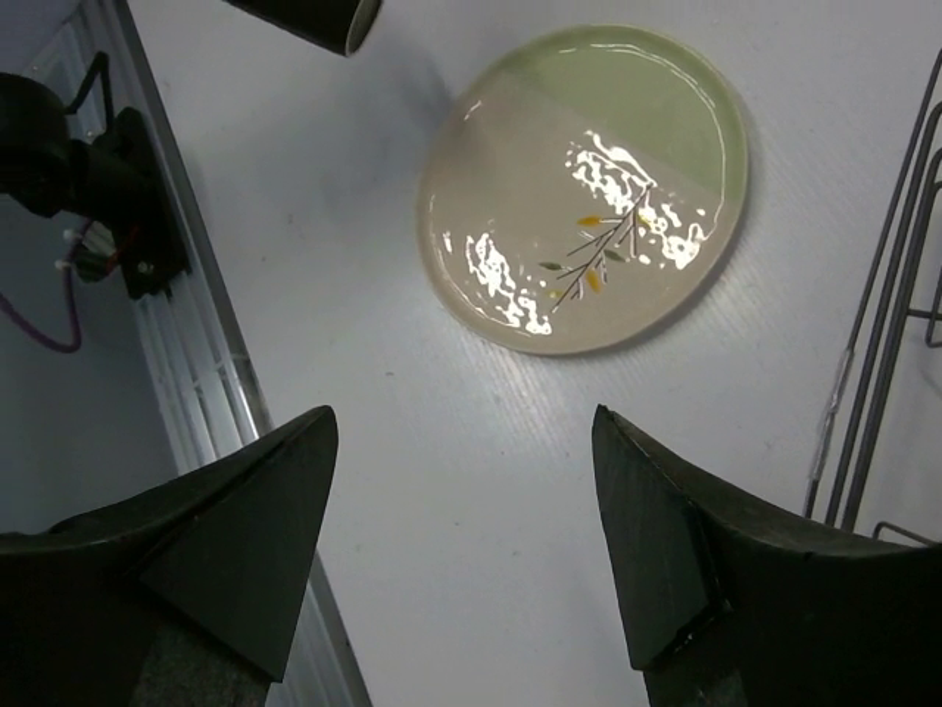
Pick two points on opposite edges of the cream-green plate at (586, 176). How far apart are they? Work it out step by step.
True size ~ 21.1 cm
Edge pixels: (420, 190), (745, 190)
Apparent size = 745 - 420 = 325 px
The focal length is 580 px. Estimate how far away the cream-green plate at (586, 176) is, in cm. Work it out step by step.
Depth = focal length * true size / apparent size = 580 * 21.1 / 325 = 37.7 cm
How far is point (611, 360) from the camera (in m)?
0.34
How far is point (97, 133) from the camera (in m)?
0.60
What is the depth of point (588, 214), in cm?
35.6
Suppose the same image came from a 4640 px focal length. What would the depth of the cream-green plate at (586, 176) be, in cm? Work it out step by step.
Depth = focal length * true size / apparent size = 4640 * 21.1 / 325 = 301.2 cm
